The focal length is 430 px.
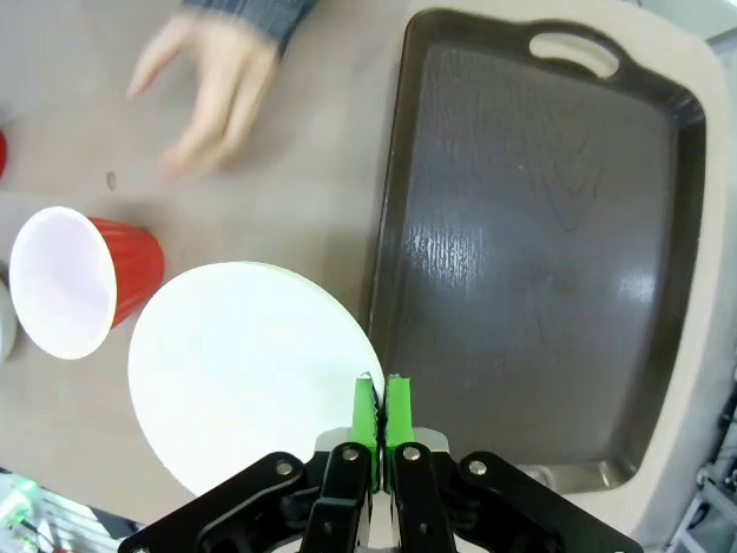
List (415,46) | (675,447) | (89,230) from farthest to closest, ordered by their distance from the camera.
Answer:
(675,447), (415,46), (89,230)

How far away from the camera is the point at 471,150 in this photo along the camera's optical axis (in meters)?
0.314

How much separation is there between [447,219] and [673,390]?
304 millimetres

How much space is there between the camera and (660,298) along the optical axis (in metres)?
0.334

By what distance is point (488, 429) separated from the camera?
1.147 ft

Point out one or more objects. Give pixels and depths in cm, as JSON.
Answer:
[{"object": "small round white bowl", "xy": [248, 373], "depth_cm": 16.4}]

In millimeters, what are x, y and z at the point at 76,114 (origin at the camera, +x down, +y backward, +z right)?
(-149, -307, -267)

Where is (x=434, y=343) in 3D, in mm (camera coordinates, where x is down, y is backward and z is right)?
(54, -336, 53)

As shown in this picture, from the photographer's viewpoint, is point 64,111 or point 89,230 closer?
point 89,230

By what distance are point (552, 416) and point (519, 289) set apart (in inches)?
4.98

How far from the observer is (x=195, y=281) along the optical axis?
0.149 metres

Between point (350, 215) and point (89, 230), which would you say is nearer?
point (89, 230)

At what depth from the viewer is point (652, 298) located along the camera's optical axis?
335mm

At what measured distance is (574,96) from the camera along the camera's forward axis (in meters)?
0.307

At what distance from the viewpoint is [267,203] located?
12.67 inches

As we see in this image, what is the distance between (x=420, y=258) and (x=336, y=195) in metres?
0.080

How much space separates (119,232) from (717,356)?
2.005 metres

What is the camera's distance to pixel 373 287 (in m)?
0.317
